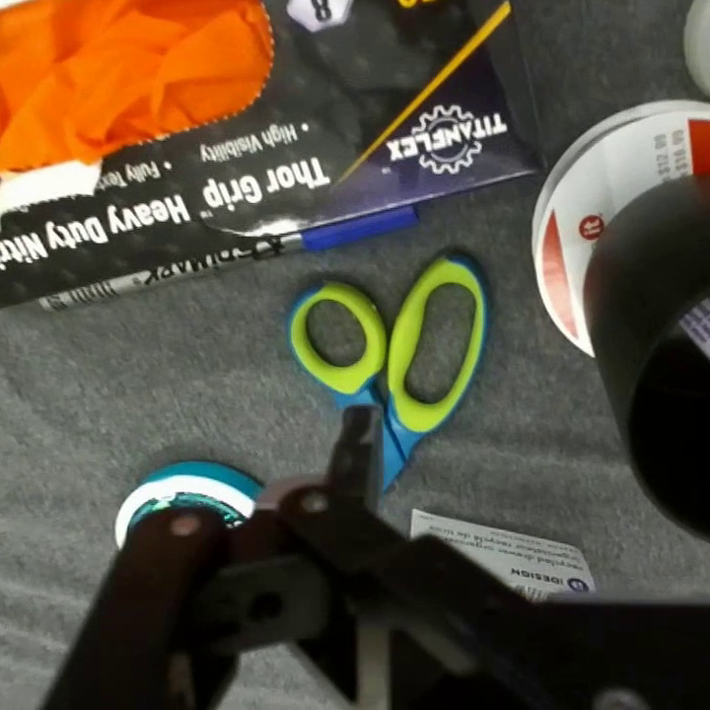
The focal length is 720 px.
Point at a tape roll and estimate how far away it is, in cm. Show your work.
Pixel: (194, 484)
Opposite edges: (119, 510), (261, 484)
Apparent size = √((261 - 119)² + (510 - 484)²) = 144 px
Actual size ≈ 6.8 cm
Depth = focal length × actual size / apparent size = 720 × 6.8 / 144 = 34.0 cm
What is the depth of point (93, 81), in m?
0.215
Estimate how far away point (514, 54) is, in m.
0.218
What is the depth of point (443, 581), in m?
0.089
